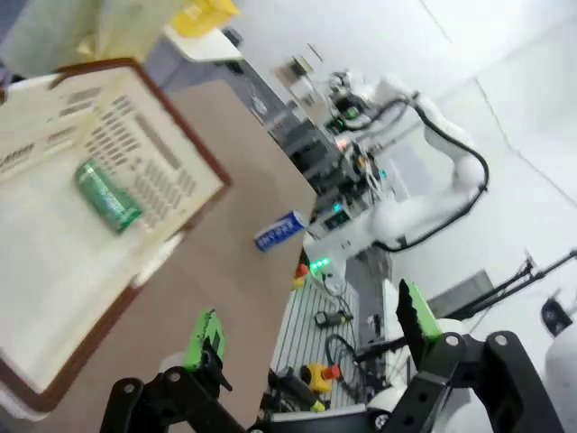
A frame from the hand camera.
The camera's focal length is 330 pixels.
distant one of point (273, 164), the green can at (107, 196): point (273, 164)
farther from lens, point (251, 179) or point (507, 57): point (507, 57)
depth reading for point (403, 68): 3.755 m
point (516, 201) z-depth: 3.234 m
